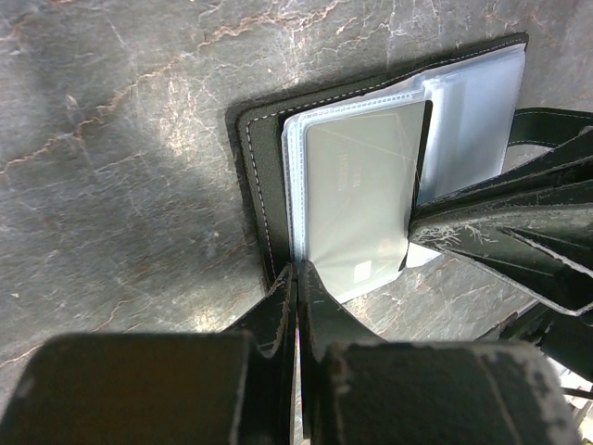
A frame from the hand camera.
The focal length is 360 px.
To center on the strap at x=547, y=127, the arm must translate right.
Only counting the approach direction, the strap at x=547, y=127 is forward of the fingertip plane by 8.3 cm.
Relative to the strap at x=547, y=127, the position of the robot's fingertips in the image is lower.
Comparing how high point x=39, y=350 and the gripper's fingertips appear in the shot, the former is lower.
